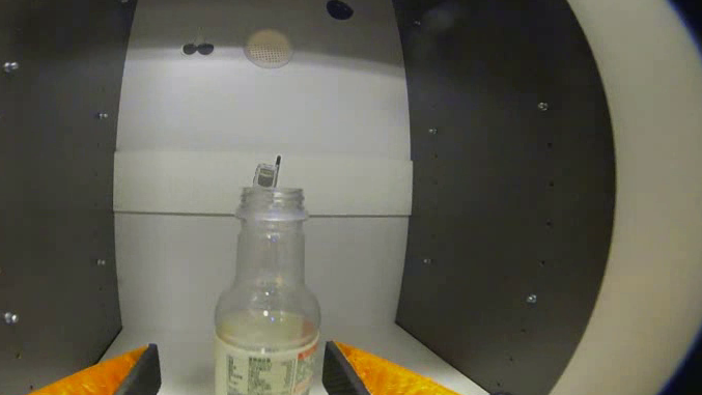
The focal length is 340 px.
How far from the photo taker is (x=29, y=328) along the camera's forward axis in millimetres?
114

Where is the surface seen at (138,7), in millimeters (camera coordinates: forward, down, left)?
(289, -282, 242)

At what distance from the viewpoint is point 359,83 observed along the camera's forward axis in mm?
396

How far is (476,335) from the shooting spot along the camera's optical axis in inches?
10.59

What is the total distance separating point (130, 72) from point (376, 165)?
12.56 inches

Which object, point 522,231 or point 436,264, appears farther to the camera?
point 436,264

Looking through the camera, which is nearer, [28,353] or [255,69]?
[28,353]

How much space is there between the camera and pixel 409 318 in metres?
0.39

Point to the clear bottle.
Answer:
(267, 326)

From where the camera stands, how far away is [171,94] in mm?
312

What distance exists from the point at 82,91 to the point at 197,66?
154mm

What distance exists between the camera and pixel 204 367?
0.26 metres

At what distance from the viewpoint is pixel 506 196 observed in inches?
10.21

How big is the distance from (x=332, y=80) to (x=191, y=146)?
0.19 m

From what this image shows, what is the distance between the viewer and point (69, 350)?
0.529ft

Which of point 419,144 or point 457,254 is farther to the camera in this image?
point 419,144

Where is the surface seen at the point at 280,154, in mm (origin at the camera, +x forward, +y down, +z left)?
(357, -54, 77)

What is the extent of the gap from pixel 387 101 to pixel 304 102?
10.9 centimetres
